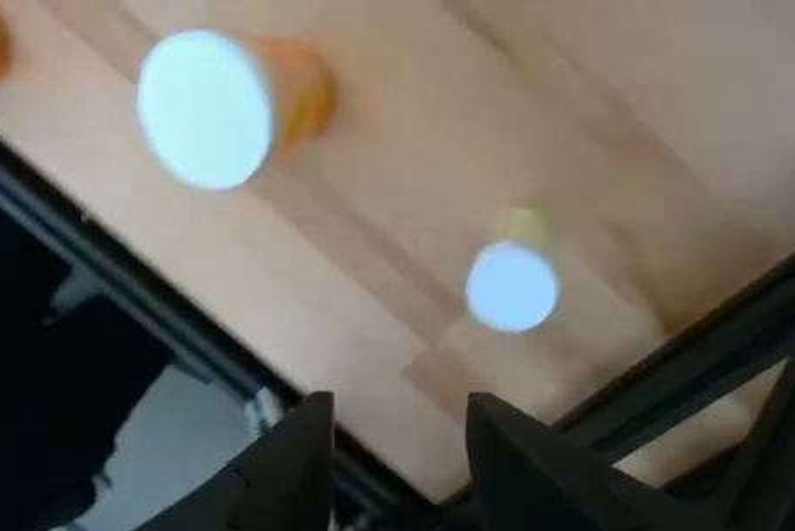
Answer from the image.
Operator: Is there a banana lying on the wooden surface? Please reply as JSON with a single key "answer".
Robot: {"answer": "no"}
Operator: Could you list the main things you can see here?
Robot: Two white-topped containers, wooden surface, black frame bars, gripper fingers
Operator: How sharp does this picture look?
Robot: The picture is rather blurry, with soft edges and little fine detail.
Operator: How far away does the bottles at x=207, y=106 sit from the point where this was shot in cm? Round it.
Robot: 16 centimeters.
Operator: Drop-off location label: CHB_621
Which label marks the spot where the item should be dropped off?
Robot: CHB_621
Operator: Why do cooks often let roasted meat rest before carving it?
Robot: Resting helps the meat hold on to its juices when it is cut.
